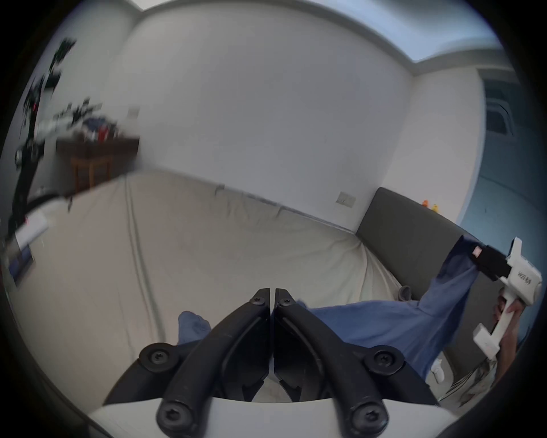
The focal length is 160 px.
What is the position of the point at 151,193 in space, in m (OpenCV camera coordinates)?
(-0.714, -0.156, 0.765)

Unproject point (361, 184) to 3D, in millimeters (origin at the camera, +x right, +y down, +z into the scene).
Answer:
(773, -312, 1269)

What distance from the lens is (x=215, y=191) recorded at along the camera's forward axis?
3.681 feet

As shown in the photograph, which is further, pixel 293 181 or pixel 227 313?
pixel 293 181

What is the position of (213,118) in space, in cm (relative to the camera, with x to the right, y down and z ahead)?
(-46.6, -78.5, 104.8)

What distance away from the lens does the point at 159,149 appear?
111.2 cm

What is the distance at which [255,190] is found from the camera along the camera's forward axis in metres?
1.293

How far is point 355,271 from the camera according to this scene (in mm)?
792

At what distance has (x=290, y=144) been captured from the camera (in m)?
1.152

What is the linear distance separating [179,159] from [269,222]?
3.126 ft

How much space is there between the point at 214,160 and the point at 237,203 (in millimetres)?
448

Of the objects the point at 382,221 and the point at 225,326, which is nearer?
the point at 225,326

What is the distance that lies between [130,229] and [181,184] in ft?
2.074

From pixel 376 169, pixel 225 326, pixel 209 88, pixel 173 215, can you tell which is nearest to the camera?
pixel 225 326

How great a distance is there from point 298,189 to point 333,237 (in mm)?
474

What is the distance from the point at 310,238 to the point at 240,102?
1118 millimetres

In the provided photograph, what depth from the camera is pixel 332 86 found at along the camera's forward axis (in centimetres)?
94.5

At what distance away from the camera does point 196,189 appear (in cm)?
104.0

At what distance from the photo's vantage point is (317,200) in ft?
4.381

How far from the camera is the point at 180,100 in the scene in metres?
0.952

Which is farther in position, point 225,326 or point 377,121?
point 377,121

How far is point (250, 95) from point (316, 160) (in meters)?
0.729

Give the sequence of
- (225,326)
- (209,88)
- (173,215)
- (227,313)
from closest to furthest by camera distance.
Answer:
(225,326) < (227,313) < (173,215) < (209,88)
